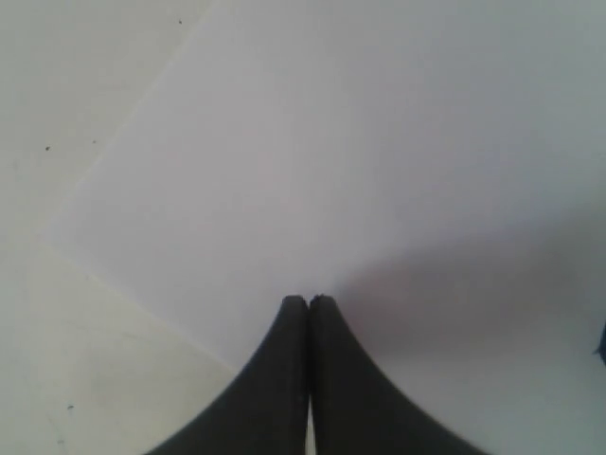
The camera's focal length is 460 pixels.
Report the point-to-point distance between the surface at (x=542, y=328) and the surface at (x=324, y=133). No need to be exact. 8 cm
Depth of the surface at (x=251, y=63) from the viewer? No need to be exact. 14 cm
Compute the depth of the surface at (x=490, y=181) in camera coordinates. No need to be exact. 14 cm
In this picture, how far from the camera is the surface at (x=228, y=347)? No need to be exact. 13 cm
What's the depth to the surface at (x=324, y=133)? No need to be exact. 14 cm
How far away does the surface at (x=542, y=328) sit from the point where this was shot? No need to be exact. 13 cm
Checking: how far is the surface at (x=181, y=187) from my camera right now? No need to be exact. 14 cm
